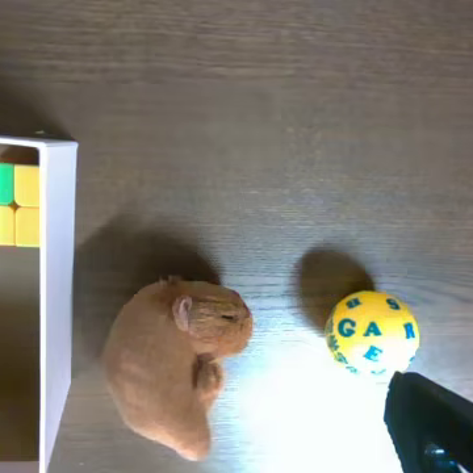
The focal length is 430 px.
(1) If a gripper meant to grasp the leftmost of the yellow letter ball or the brown plush in the image slipped onto the other one, which did it end up grasping?
Solution: the yellow letter ball
(2) Which side edge of the image is the brown plush not nearer to than the yellow letter ball, right or left?
Solution: right
